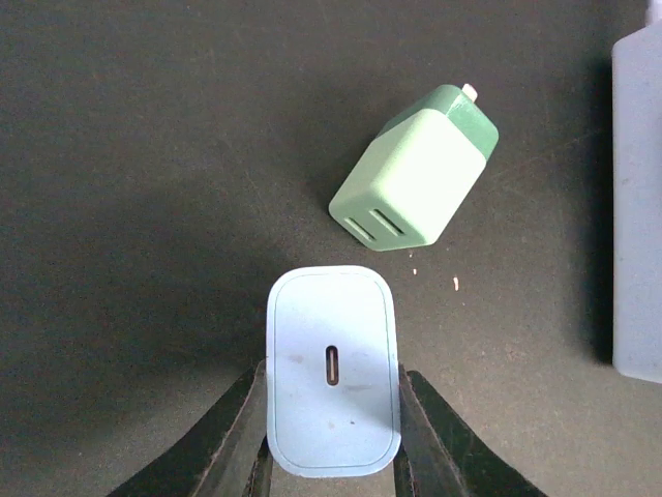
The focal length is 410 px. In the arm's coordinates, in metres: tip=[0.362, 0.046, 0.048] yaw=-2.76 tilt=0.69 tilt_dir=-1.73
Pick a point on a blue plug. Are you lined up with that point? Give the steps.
Blue plug: at (333, 367)
Spot straight below the gripper: (334, 392)
Offset right in the picture ≈ -0.004 m
Offset up in the picture ≈ 0.007 m
Picture right, in the arm's axes = (cos(yaw), sin(yaw)) = (cos(-2.76), sin(-2.76)) = (-0.928, -0.372)
Picture up, in the arm's axes = (-sin(yaw), cos(yaw)) = (0.372, -0.928)
Move = offset right × picture right + offset up × picture up = -0.004 × (-0.928, -0.372) + 0.007 × (0.372, -0.928) = (0.006, -0.005) m
Target = tip + move = (0.362, 0.046) + (0.006, -0.005) = (0.368, 0.041) m
Length of the move = √(0.006² + (-0.005)²) = 0.008 m
Lined up (within 0.02 m)? 0.008 < 0.02, so yes
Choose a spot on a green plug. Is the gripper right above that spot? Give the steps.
Green plug: at (414, 171)
Spot straight below the gripper: (334, 392)
Offset right in the picture ≈ 0.025 m
Offset up in the picture ≈ 0.058 m
Picture right, in the arm's axes = (cos(yaw), sin(yaw)) = (cos(-2.76), sin(-2.76)) = (-0.928, -0.372)
Picture up, in the arm's axes = (-sin(yaw), cos(yaw)) = (0.372, -0.928)
Move = offset right × picture right + offset up × picture up = 0.025 × (-0.928, -0.372) + 0.058 × (0.372, -0.928) = (-0.002, -0.063) m
Target = tip + move = (0.362, 0.046) + (-0.002, -0.063) = (0.360, -0.017) m
Length of the move = √((-0.002)² + (-0.063)²) = 0.063 m
Lined up (within 0.02 m)? 0.063 ≥ 0.02, so no
